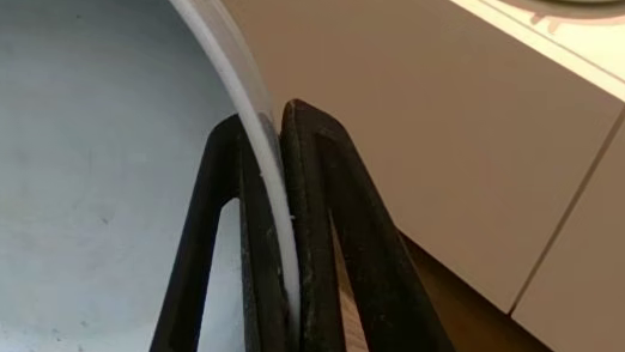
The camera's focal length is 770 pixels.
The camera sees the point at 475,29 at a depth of 25.9in.
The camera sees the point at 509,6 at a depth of 25.9in.
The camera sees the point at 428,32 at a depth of 27.4in.
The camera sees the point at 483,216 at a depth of 30.2in.
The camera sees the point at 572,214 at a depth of 27.1in.
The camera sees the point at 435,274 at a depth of 37.7in.
